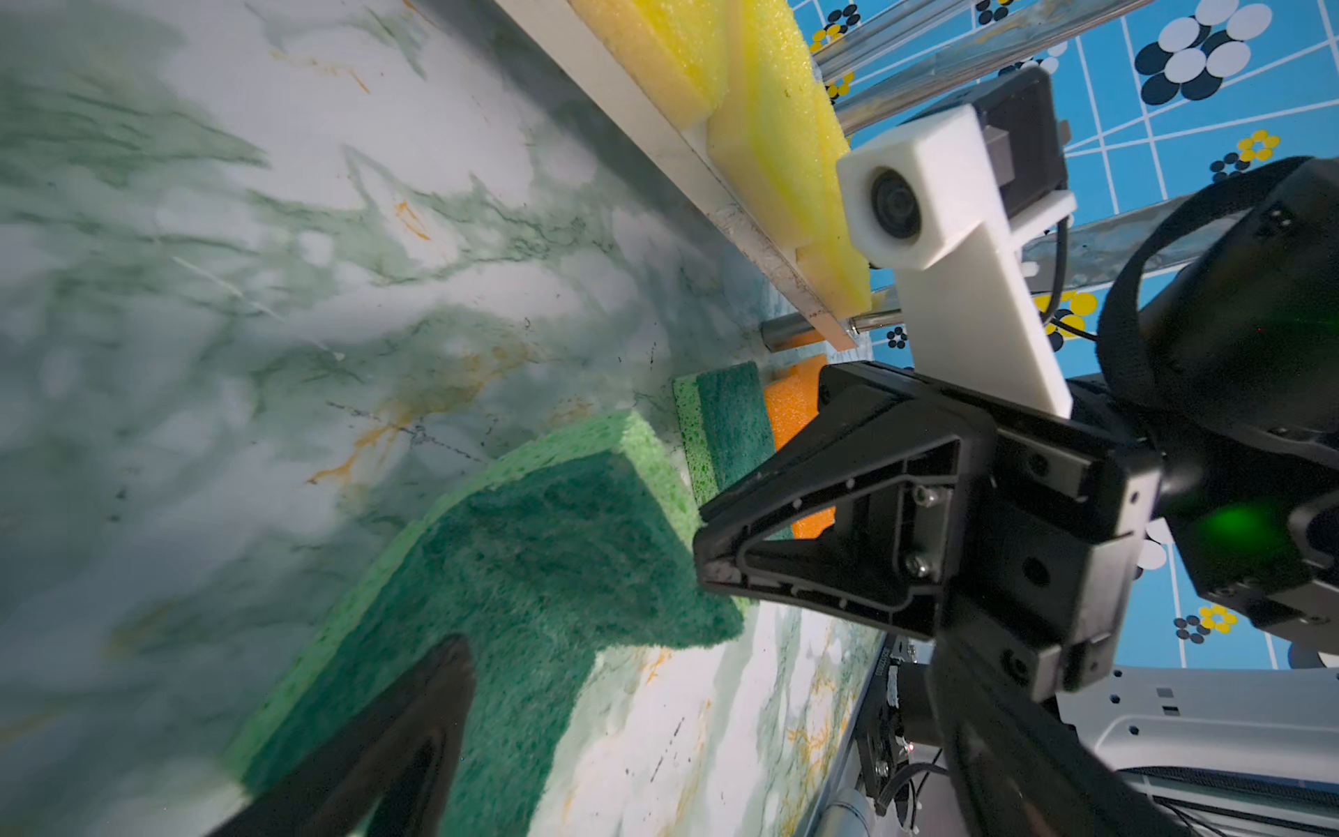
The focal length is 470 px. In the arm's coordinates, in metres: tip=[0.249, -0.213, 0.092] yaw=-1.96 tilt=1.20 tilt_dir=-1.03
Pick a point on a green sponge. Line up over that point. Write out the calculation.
Green sponge: pixel (518, 579)
Where the gripper would land: (500, 644)
Gap right in the picture ≈ 0.002 m
Gap up in the picture ≈ 0.015 m
Picture right, in the arm's axes = (cos(yaw), sin(yaw)) = (cos(-1.96), sin(-1.96)) = (-0.379, -0.925)
Picture up, in the arm's axes = (-sin(yaw), cos(yaw)) = (0.925, -0.379)
Move = gap right × picture right + gap up × picture up = 0.002 × (-0.379, -0.925) + 0.015 × (0.925, -0.379) = (0.013, -0.008) m
Target = tip + move = (0.249, -0.213) + (0.013, -0.008) = (0.262, -0.221) m
Length of the move = √(0.013² + (-0.008)²) = 0.015 m
Lined up before the move (within 0.02 m)? 0.015 < 0.02, so yes
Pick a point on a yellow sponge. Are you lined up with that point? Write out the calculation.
Yellow sponge: pixel (662, 36)
Where the gripper would land: (500, 644)
Gap right in the picture ≈ -0.021 m (measured parallel to the ground, though from here the point appears right of the landing spot)
Gap up in the picture ≈ 0.145 m
Picture right, in the arm's axes = (cos(yaw), sin(yaw)) = (cos(-1.96), sin(-1.96)) = (-0.379, -0.925)
Picture up, in the arm's axes = (-sin(yaw), cos(yaw)) = (0.925, -0.379)
Move = gap right × picture right + gap up × picture up = -0.021 × (-0.379, -0.925) + 0.145 × (0.925, -0.379) = (0.142, -0.036) m
Target = tip + move = (0.249, -0.213) + (0.142, -0.036) = (0.391, -0.249) m
Length of the move = √(0.142² + (-0.036)²) = 0.146 m
Lined up (within 0.02 m)? 0.146 ≥ 0.02, so no
